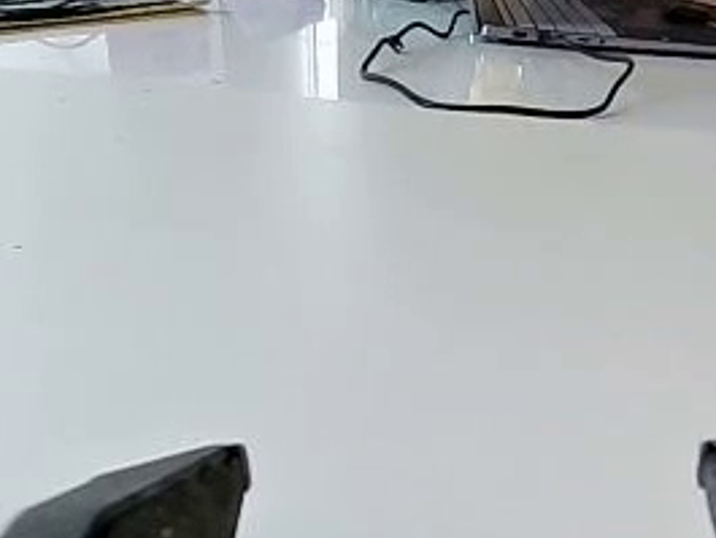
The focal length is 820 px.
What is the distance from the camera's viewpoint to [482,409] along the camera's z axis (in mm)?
223

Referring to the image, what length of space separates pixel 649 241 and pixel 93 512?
0.970 feet

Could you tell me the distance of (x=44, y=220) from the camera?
13.24 inches

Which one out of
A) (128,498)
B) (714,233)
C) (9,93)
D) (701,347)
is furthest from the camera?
(9,93)

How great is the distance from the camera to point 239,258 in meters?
0.310

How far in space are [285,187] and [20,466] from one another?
0.640 feet

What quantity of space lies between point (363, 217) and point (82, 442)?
0.166m

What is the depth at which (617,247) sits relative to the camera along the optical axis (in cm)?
32.5

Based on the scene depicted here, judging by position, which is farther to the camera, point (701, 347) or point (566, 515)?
point (701, 347)

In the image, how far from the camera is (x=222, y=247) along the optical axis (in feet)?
1.040

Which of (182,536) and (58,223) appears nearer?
(182,536)

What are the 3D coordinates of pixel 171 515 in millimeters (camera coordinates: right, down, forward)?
(-19, 25, 85)

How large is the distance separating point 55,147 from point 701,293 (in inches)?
11.39

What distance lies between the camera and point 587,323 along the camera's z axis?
0.268m

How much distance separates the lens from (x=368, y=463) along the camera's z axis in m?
0.201

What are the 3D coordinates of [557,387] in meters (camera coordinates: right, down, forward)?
(0.058, 0.034, 0.233)

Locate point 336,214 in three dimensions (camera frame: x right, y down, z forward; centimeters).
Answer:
(-0.8, -2.1, 35.0)

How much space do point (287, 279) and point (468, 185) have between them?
0.125 metres

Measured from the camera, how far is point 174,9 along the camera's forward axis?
2.401 feet

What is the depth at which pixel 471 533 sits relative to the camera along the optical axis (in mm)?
177

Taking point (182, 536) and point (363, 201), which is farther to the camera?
point (363, 201)

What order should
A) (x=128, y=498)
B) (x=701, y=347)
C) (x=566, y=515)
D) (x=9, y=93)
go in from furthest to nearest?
(x=9, y=93) > (x=701, y=347) > (x=566, y=515) > (x=128, y=498)

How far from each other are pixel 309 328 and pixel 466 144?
0.209m
